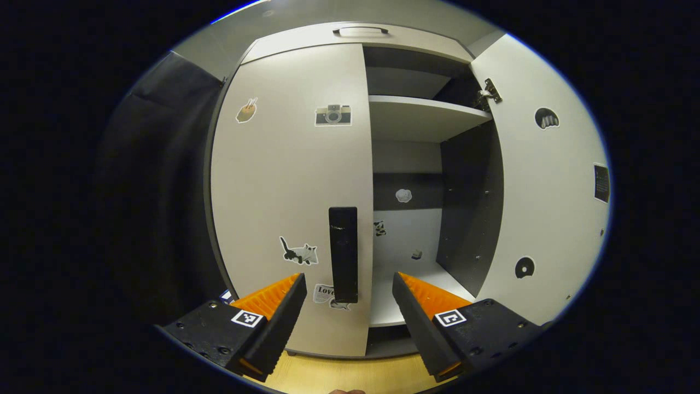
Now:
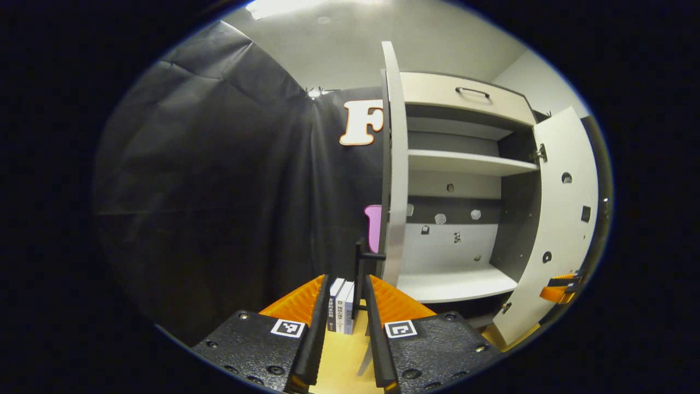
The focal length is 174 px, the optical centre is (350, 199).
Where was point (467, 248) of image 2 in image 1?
[401, 242]
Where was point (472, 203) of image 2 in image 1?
[395, 181]
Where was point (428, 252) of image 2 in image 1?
hidden
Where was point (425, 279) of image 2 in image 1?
hidden
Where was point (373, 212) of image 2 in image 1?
hidden
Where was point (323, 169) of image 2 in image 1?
hidden
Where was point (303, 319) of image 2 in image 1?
on the gripper
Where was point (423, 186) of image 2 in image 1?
hidden
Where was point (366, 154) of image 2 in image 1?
hidden
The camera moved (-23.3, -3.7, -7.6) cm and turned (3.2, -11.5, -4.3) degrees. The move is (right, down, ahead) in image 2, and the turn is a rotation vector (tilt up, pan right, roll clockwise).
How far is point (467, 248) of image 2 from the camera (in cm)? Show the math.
Match in image 1: (401, 242)
Lens distortion: too large to triangulate
Depth by eye ≈ 58.2 cm
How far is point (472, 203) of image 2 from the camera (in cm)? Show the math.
Match in image 1: (395, 181)
Lens distortion: too large to triangulate
Depth by eye ≈ 57.2 cm
